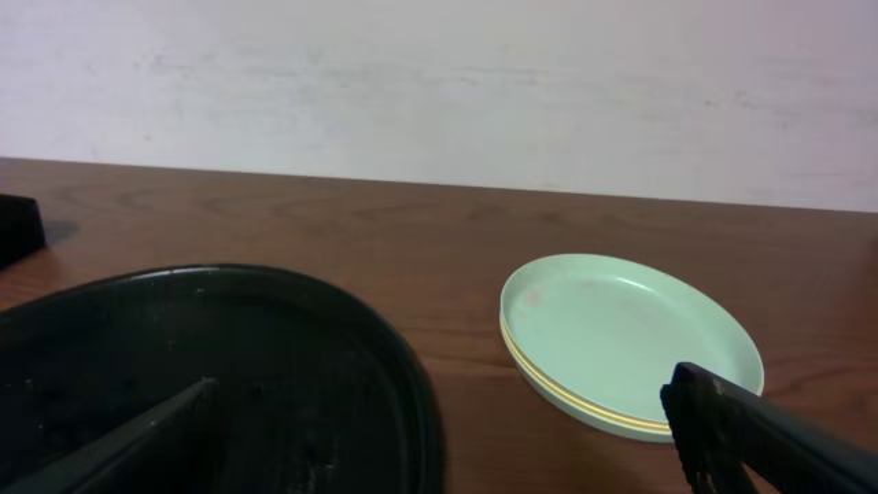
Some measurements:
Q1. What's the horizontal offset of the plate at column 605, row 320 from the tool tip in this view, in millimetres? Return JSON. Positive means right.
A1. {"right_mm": 139}

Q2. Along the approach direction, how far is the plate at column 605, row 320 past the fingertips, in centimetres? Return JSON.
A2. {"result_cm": 23.6}

